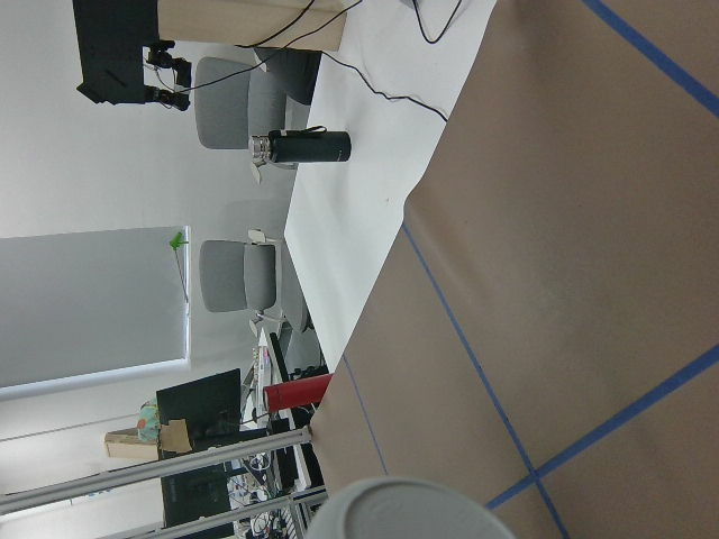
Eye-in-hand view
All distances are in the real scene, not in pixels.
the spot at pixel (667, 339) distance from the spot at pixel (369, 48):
0.860 meters
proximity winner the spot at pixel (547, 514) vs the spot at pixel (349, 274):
The spot at pixel (547, 514)
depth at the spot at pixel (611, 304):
0.469 meters
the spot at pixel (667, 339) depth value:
0.422 meters
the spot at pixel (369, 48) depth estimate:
1.073 meters
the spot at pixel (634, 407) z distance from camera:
0.459 meters
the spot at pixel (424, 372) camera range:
0.796 meters
